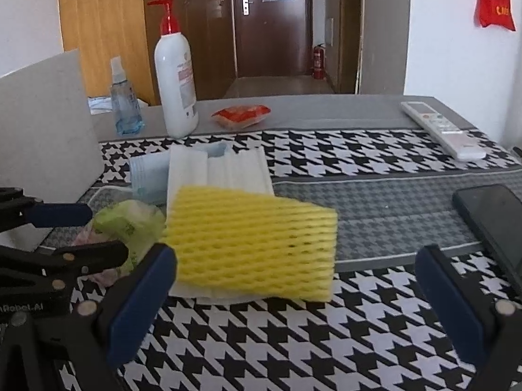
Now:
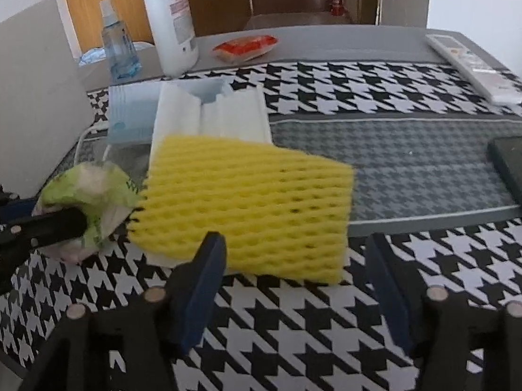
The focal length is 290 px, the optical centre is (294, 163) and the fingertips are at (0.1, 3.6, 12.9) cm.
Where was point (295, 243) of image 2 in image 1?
[292, 270]
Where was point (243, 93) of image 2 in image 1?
[246, 154]
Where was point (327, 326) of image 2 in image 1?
[326, 338]
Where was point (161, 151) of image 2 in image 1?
[178, 198]
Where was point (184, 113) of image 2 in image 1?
[193, 171]
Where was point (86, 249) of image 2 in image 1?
[120, 276]
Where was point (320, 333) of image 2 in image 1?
[321, 343]
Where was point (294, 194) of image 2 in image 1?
[290, 232]
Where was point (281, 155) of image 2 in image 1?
[279, 203]
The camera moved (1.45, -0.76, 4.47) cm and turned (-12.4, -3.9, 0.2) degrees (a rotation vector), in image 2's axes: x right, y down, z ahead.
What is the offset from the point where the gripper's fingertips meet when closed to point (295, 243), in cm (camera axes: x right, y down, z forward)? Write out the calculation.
In image 1: (292, 270)
Lens distortion: too large to triangulate
Depth: about 13.4 cm
Right of the camera = (x - centre x) * depth / focal length = (295 - 294) * 13.4 / 290 = 0.0 cm
Down from the camera = (y - centre y) * depth / focal length = (243 - 163) * 13.4 / 290 = 3.7 cm
Offset = (right, down, depth) - fingertips = (0.0, 3.7, 13.4) - (0.1, 3.6, 12.9) = (-0.1, 0.1, 0.5) cm
Between the fingers? yes
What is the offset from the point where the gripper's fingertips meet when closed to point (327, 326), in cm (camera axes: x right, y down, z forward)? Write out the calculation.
In image 1: (326, 338)
Lens distortion: too large to triangulate
Depth: about 11.9 cm
Right of the camera: about 1.5 cm
Down from the camera: about 7.7 cm
Offset = (right, down, depth) - fingertips = (1.5, 7.7, 11.9) - (0.1, 3.6, 12.9) = (1.4, 4.1, -1.0) cm
Between the fingers? no
